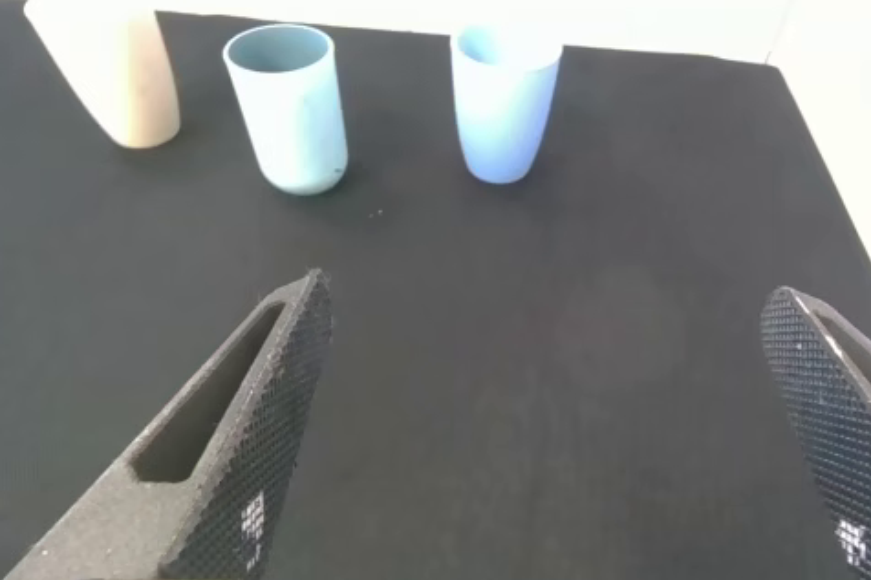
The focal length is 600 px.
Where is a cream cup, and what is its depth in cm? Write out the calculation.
Position in the image: (112, 63)
Endpoints: (69, 86), (159, 31)
Size in the image = sqrt((159 - 69)^2 + (86 - 31)^2) = 105 px
True size ≈ 7.9 cm
Distance = focal length * true size / size in the image = 600 * 7.9 / 105 = 45.1 cm
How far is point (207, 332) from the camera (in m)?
0.368
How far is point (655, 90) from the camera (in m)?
0.594
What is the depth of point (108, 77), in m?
0.429
